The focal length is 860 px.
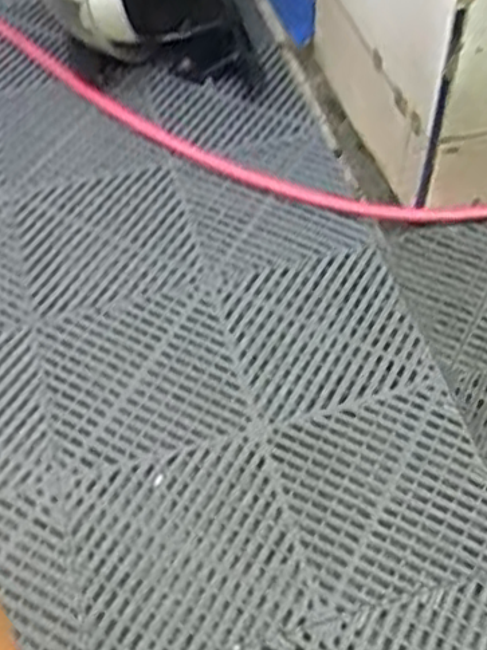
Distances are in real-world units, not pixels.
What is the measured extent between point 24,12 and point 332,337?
66.2 centimetres

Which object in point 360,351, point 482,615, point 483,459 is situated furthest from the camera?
point 360,351

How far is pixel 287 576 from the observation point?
75.5cm

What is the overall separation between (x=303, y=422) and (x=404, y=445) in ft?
0.33

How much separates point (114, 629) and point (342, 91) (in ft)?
2.42

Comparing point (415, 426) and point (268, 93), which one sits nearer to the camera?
point (415, 426)

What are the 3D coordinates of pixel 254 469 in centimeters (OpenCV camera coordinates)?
(1.0, 13.9, 82.1)

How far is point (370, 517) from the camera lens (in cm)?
78.4

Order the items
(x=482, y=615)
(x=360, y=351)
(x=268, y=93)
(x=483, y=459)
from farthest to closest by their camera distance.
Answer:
(x=268, y=93)
(x=360, y=351)
(x=483, y=459)
(x=482, y=615)

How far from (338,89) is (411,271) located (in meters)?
0.33

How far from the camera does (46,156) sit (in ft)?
3.61

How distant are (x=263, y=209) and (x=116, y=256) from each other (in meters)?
0.18

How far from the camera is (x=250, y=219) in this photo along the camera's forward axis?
1.01 meters

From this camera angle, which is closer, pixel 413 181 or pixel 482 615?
pixel 482 615

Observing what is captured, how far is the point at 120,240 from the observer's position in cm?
100.3

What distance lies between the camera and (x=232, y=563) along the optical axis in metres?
0.77

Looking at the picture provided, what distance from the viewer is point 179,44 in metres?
1.19

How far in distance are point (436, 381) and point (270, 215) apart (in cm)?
28.9

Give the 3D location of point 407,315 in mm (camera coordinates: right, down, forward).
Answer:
(174, -10, 905)

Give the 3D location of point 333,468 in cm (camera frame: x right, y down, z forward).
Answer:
(8.6, 13.8, 81.7)

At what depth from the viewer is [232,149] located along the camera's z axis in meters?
1.10

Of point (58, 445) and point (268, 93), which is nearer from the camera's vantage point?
point (58, 445)

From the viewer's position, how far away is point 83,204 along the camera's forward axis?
1.04 m
